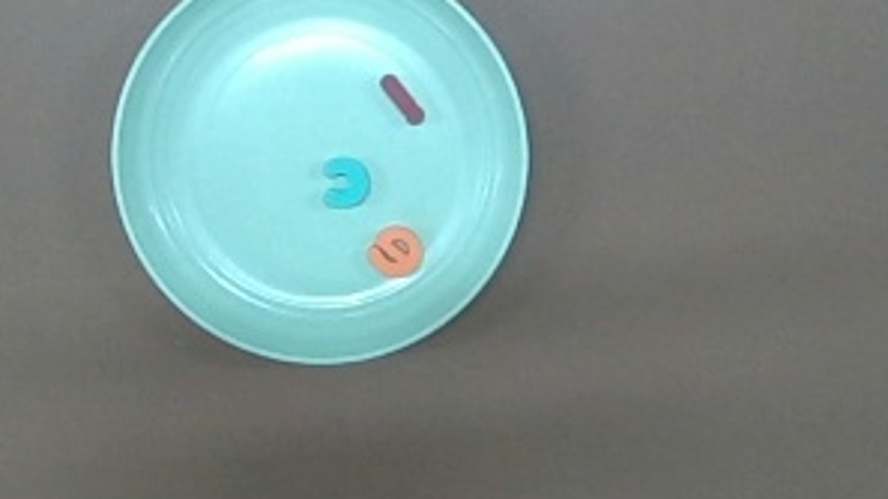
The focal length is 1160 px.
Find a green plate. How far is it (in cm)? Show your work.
Location: (318, 150)
Opposite edges: (136, 249), (505, 65)
Size in the image = sqrt((505 - 136)^2 + (249 - 65)^2) = 412 px
True size: about 19.7 cm
Depth = focal length * true size / size in the image = 1160 * 19.7 / 412 = 55.5 cm
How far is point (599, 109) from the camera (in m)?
0.573
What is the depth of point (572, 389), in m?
0.590
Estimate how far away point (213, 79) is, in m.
0.563
